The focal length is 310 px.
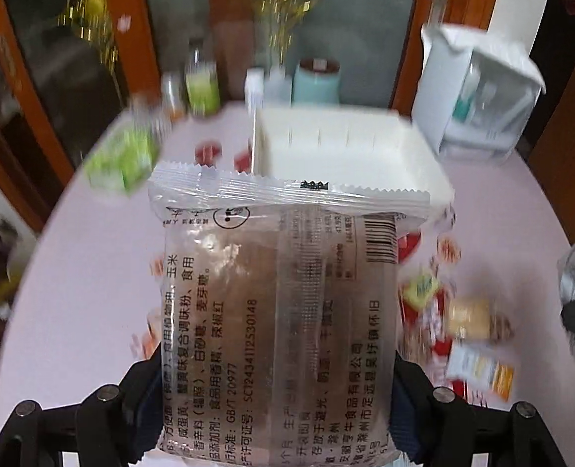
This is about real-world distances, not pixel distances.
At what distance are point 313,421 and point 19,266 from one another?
1653 mm

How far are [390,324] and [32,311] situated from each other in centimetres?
55.5

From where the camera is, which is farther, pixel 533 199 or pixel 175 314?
pixel 533 199

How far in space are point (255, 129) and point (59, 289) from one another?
444mm

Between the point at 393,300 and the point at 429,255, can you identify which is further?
the point at 429,255

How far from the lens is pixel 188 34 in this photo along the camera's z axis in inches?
23.27

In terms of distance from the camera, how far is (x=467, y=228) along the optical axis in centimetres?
51.8

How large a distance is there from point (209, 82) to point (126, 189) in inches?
11.58

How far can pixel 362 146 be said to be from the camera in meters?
0.630

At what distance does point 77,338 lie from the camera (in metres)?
0.359

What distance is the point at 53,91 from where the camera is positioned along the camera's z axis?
0.677 m

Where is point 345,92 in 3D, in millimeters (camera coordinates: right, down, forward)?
(156, -371, 739)

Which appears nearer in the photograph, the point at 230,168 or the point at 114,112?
the point at 230,168

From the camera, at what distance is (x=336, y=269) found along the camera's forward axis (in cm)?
8.9

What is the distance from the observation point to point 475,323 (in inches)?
14.32

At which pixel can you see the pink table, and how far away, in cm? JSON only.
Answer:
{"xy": [85, 276], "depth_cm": 42.3}

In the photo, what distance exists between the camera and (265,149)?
60.9 centimetres

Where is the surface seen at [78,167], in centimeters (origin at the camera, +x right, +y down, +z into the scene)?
(-77.7, -26.3, 94.3)

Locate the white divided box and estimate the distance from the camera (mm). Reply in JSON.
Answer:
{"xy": [349, 150], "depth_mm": 623}
